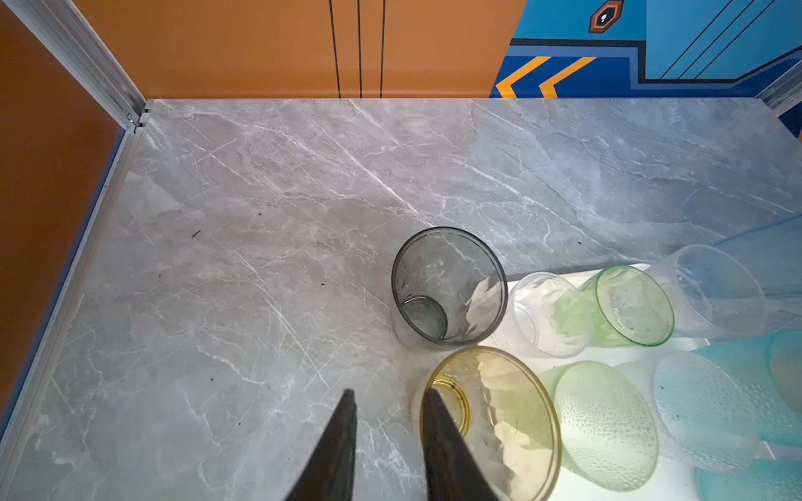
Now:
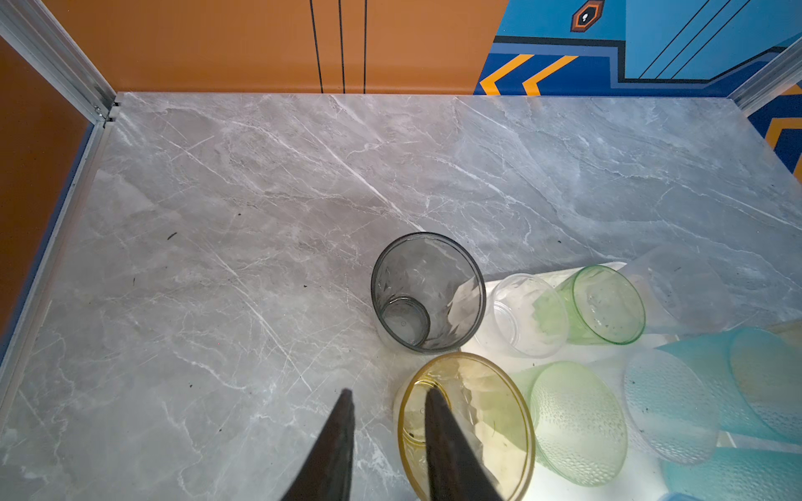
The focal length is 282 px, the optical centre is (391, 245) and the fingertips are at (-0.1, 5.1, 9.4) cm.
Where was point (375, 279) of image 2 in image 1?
[395, 274]
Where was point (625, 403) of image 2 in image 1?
[655, 407]
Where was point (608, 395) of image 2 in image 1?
[636, 397]
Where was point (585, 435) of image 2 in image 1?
[612, 440]
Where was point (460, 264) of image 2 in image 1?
[478, 264]
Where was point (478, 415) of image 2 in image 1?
[498, 414]
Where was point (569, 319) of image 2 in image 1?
[592, 320]
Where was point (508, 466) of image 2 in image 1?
[532, 465]
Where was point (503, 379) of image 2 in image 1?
[528, 375]
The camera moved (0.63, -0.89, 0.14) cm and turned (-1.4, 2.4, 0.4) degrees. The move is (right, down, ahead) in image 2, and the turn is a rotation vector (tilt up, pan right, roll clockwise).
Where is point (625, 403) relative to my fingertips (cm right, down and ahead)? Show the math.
In image 1: (655, 407)
Lens distortion: small
Corrected for the turn = (655, 407) rotated by (1.4, -2.4, -0.4) degrees = (631, 391)
Parallax in y = 391 − 403 = -12 px
Pixels from centre = 391 − 245 = 146 px
Depth = (focal length × move down − pixels from centre × move ahead) ÷ parallax = (282 × (-0.89) − 146 × 0.14) ÷ (-12) = (-250.98 − 20.44) ÷ (-12) = -271.42 ÷ (-12) = 22.6 cm
Right of the camera ≈ 18.9 cm
Down from the camera ≈ 11.9 cm
Offset = (right, down, depth) − fingertips = (18.9, 11.9, 22.6) − (-0.1, 5.1, 9.4) = (19.0, 6.8, 13.2) cm
Is that point where the fingertips would close? no
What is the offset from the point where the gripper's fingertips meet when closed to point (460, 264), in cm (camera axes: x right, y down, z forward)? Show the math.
In image 1: (478, 264)
Lens distortion: small
Corrected for the turn = (478, 264) rotated by (1.4, -2.4, -0.4) degrees = (465, 256)
Parallax in y = 256 − 264 = -8 px, too small to triangulate
Depth ≈ 22.3 cm
Right of the camera = (x − centre x) × depth ÷ focal length = (460 − 391) × 22.3 ÷ 282 = 5.5 cm
Down from the camera = (y − centre y) × depth ÷ focal length = (264 − 245) × 22.3 ÷ 282 = 1.5 cm
Offset = (right, down, depth) − fingertips = (5.5, 1.5, 22.3) − (-0.1, 5.1, 9.4) = (5.6, -3.6, 12.9) cm
Is that point where the fingertips would close? no
